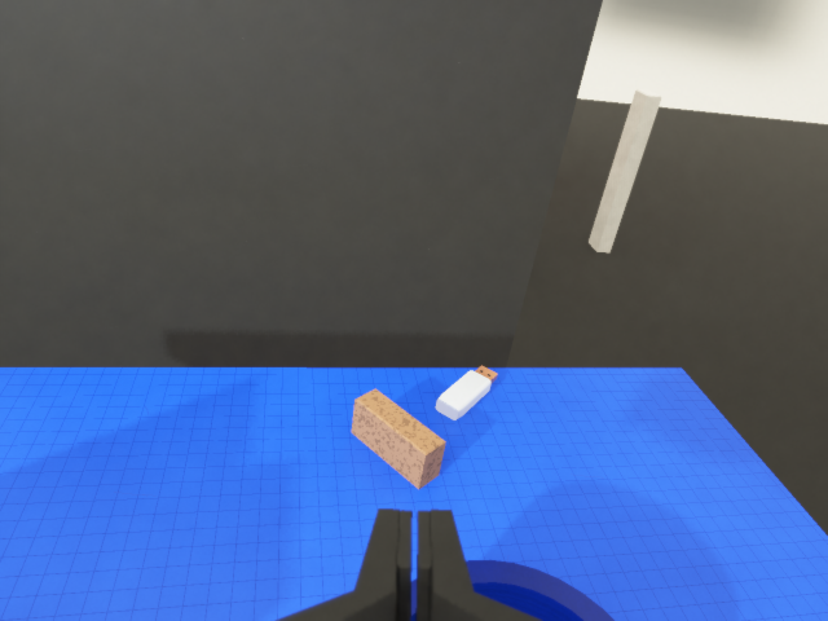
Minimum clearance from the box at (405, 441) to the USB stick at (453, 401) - 0.036 m
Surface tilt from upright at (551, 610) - 0°
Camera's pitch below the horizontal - 31°
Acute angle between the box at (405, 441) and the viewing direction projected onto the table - 51°
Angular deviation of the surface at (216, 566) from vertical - 90°
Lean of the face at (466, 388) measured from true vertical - 89°
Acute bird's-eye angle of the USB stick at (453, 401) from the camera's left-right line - 54°
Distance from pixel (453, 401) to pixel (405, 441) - 0.058 m
